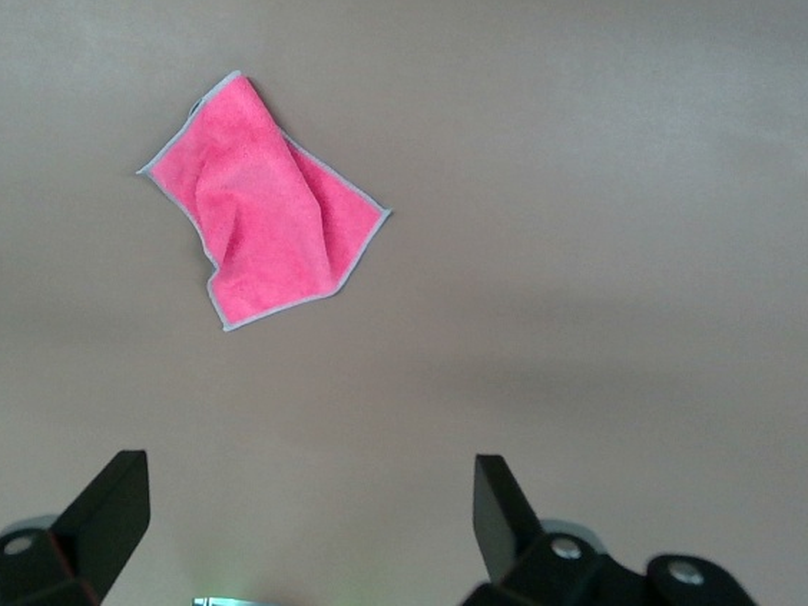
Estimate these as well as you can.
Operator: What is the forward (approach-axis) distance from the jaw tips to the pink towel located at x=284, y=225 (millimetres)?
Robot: 416 mm.
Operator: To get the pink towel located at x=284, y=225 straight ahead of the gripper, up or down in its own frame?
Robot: Up.
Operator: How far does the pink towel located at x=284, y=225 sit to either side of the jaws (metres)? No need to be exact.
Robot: Left by 0.06 m.
